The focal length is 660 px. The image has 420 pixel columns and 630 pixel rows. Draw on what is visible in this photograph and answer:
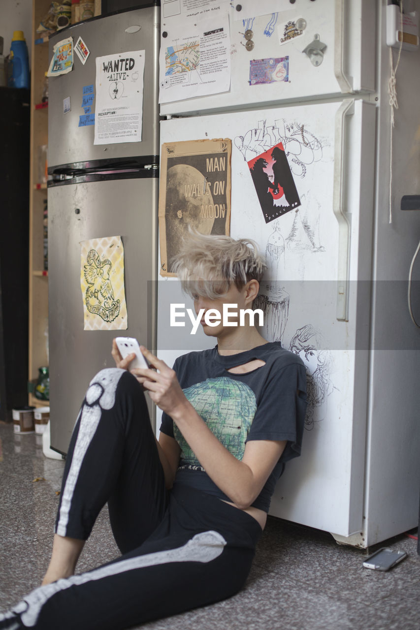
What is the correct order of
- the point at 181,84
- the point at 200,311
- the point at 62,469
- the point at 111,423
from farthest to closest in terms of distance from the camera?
the point at 62,469, the point at 181,84, the point at 200,311, the point at 111,423

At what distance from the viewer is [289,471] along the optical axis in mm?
1822

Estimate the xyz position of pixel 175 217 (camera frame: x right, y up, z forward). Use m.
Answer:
(-0.11, 0.31, 2.09)

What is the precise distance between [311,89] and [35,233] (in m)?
1.98

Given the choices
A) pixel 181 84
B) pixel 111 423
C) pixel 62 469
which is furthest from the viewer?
pixel 62 469

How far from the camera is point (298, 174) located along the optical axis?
69.5 inches

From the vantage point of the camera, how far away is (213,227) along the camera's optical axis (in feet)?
6.45

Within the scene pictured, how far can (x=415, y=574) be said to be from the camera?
5.45ft

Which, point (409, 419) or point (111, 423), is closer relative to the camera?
point (111, 423)

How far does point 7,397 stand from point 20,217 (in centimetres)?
93

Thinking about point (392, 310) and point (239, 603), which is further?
point (392, 310)

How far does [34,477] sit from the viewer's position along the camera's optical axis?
2.49m

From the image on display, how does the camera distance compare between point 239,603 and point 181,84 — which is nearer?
point 239,603

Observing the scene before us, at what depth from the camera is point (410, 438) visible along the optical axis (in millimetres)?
1865

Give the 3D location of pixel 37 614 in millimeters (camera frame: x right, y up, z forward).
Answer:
(-306, -530, 1174)

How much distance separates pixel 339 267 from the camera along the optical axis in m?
1.68

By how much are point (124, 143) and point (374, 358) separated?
114 centimetres

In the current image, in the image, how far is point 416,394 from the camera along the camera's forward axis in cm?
188

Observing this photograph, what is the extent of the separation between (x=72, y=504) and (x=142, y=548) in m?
0.17

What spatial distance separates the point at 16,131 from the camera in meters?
3.37

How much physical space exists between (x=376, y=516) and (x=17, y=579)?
935mm

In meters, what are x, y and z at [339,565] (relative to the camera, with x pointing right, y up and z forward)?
(0.34, -0.65, 1.72)

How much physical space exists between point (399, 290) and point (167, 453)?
0.76 metres
